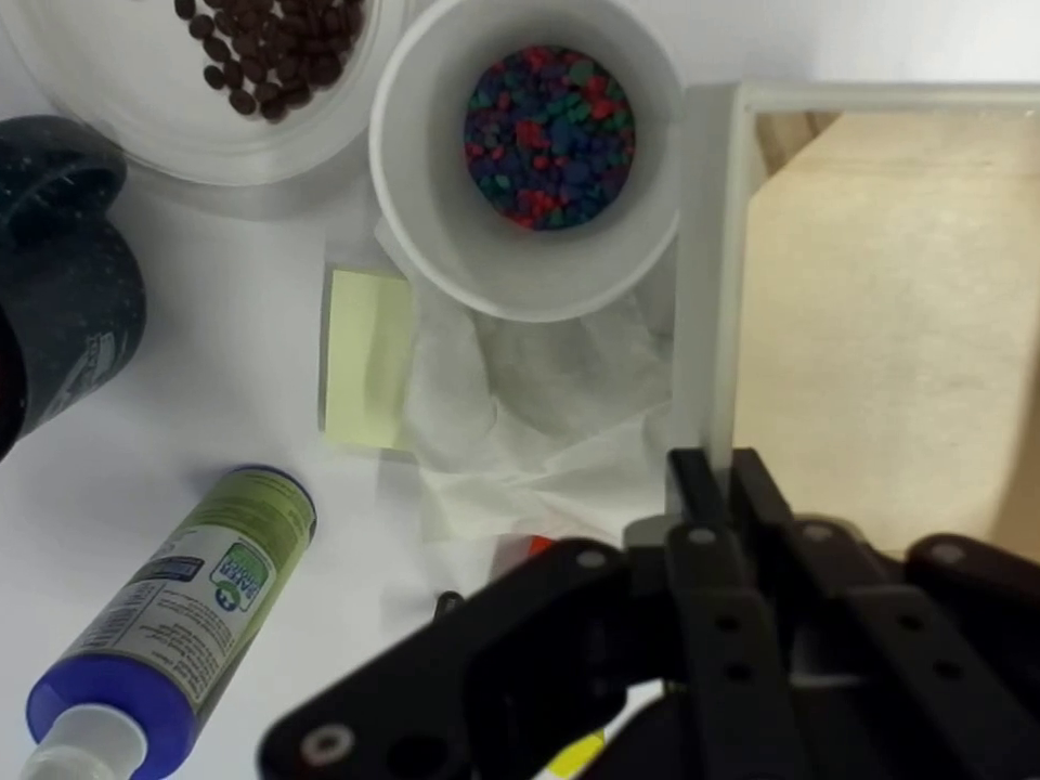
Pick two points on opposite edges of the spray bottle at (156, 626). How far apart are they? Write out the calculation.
Physical size ~ 4.8 cm
Opposite edges: (118, 593), (226, 687)
Size in pixels = sqrt((226 - 118)**2 + (687 - 593)**2) = 143 px
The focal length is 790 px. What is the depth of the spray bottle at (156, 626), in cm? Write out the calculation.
Depth = focal length * physical size / size in pixels = 790 * 4.8 / 143 = 26.5 cm
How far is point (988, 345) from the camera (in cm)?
21.7
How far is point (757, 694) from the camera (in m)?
0.08
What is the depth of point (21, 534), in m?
0.37
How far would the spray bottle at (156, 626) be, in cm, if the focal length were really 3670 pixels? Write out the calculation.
Depth = focal length * physical size / size in pixels = 3670 * 4.8 / 143 = 123.2 cm
